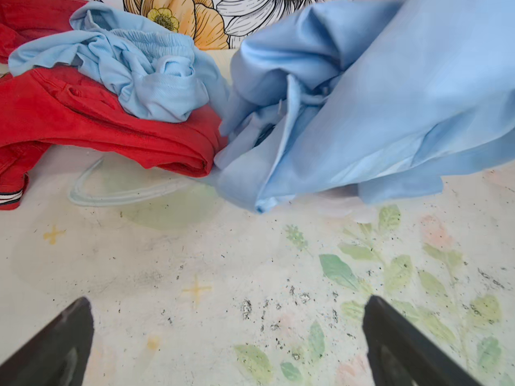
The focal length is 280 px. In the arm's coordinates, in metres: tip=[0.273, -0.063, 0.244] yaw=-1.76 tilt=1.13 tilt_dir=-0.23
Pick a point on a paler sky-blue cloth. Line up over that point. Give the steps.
Paler sky-blue cloth: at (135, 73)
Where the gripper would land: (210, 365)
Offset right in the picture: about -0.100 m
Offset up in the picture: about 0.254 m
Picture right, in the arm's axes = (cos(yaw), sin(yaw)) = (cos(-1.76), sin(-1.76)) = (-0.188, -0.982)
Picture up, in the arm's axes = (-sin(yaw), cos(yaw)) = (0.982, -0.188)
Move = offset right * picture right + offset up * picture up = -0.100 * (-0.188, -0.982) + 0.254 * (0.982, -0.188) = (0.268, 0.050) m
Target = tip + move = (0.273, -0.063) + (0.268, 0.050) = (0.541, -0.013) m
Distance to move = sqrt(0.268^2 + 0.050^2) = 0.273 m
Lined up already (within 0.02 m)? 0.273 >= 0.02, so no
